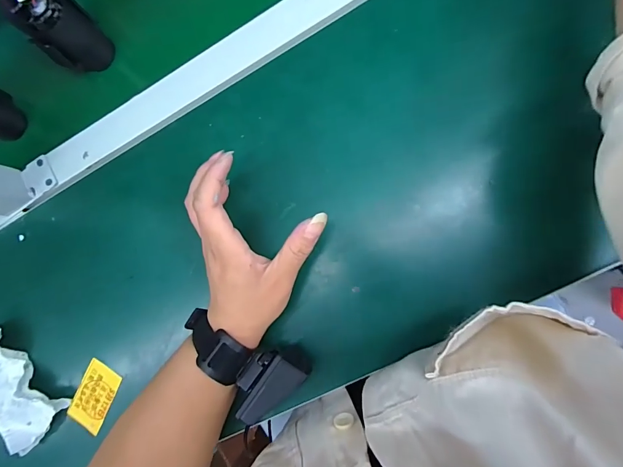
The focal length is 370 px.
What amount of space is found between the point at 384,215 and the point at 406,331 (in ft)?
0.35

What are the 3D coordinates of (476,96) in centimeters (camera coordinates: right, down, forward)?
(13.7, -11.5, 33.1)

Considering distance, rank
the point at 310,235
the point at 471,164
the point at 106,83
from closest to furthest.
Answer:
the point at 310,235
the point at 471,164
the point at 106,83

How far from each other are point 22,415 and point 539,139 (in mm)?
542

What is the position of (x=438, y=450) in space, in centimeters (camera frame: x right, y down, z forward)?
(6.9, 12.0, 21.5)

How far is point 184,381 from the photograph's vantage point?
11.37 inches

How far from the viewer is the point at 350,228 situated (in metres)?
0.35

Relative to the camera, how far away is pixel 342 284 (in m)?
0.35

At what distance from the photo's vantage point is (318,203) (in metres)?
0.35

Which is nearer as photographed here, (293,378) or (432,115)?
(293,378)

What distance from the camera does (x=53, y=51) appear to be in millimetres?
336

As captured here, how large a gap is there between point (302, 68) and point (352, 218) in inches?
5.75

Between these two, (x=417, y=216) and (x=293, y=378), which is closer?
(x=293, y=378)

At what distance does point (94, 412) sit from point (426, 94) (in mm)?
438

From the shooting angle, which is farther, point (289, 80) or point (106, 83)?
point (106, 83)

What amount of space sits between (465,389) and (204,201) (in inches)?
7.80

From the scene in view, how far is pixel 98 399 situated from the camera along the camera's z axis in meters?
0.35

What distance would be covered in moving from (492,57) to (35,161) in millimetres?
452

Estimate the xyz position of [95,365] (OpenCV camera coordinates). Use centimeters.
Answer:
(-21.8, 13.4, 35.4)

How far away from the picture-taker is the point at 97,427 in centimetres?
35.1

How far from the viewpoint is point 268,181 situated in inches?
13.62

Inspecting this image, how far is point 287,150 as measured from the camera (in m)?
0.34

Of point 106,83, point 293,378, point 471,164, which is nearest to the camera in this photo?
point 293,378
